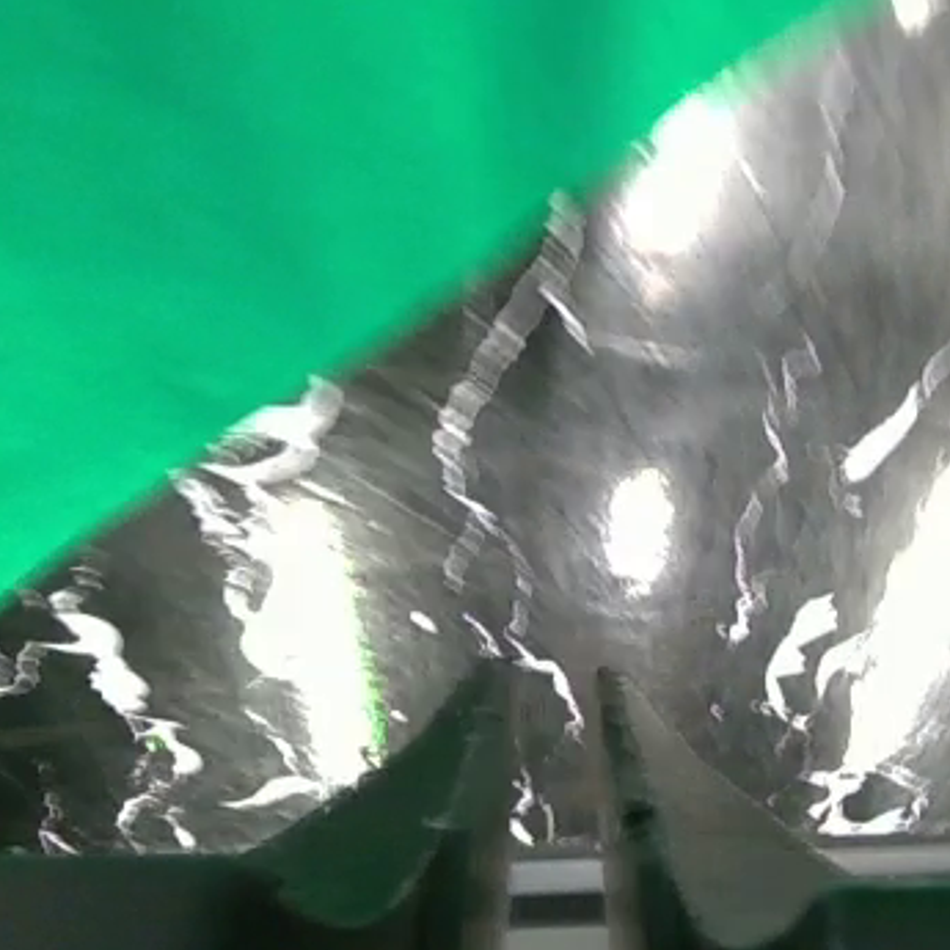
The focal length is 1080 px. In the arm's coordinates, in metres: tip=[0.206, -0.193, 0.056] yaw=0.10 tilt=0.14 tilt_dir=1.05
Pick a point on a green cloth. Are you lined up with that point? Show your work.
Green cloth: at (64, 166)
Where the gripper would land: (535, 472)
Gap right in the picture ≈ -0.060 m
Gap up in the picture ≈ 0.058 m
Picture right, in the arm's axes = (cos(yaw), sin(yaw)) = (cos(0.10), sin(0.10)) = (0.995, 0.100)
Picture up, in the arm's axes = (-sin(yaw), cos(yaw)) = (-0.100, 0.995)
Move = gap right · picture right + gap up · picture up = -0.060 · (0.995, 0.100) + 0.058 · (-0.100, 0.995) = (-0.066, 0.052) m
New position = tip + move = (0.206, -0.193) + (-0.066, 0.052) = (0.140, -0.141) m
Length of the move = √((-0.066)² + 0.052²) = 0.084 m
Lined up (within 0.02 m)? 0.084 ≥ 0.02, so no
